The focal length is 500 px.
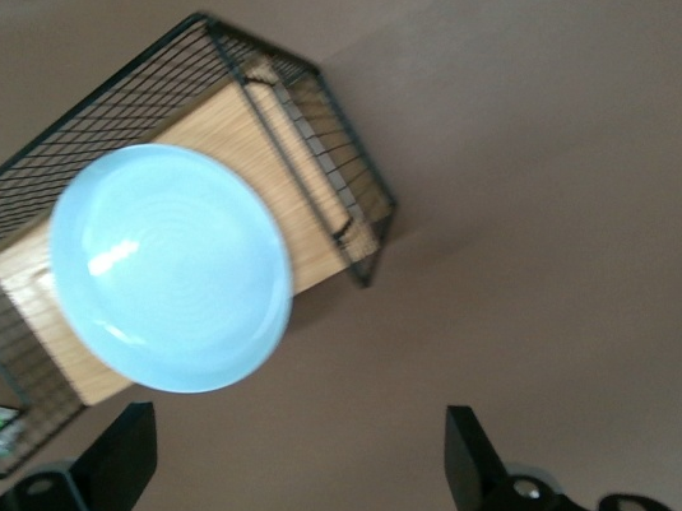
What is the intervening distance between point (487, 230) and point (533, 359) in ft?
0.477

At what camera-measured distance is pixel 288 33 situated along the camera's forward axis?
461 mm

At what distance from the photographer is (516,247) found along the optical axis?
0.480 m

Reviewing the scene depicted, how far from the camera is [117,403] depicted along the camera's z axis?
0.618 meters

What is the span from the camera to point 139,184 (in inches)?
13.08

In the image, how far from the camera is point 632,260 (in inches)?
18.30

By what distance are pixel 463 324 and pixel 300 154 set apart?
275 millimetres

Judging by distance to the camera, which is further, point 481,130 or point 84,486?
point 481,130

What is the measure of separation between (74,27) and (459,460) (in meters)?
0.555

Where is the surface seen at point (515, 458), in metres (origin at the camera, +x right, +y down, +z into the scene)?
(0.190, 0.220, 0.542)

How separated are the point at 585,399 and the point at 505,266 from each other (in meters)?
0.165

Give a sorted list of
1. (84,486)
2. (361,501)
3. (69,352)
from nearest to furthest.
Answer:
(84,486) < (69,352) < (361,501)

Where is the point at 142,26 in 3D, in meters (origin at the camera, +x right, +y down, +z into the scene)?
(-0.199, -0.230, 0.482)

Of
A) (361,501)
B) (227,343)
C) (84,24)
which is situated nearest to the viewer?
(227,343)

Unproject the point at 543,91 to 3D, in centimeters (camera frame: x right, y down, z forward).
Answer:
(18.2, -14.8, 43.8)

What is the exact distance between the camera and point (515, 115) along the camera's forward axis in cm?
44.8

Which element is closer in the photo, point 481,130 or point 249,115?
point 249,115

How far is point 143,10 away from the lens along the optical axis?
47.7 cm

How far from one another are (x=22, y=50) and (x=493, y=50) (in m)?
0.483

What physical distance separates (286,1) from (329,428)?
17.89 inches

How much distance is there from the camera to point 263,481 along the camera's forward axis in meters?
0.609

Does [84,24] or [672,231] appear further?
[84,24]

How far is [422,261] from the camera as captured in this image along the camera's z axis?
50.0 cm
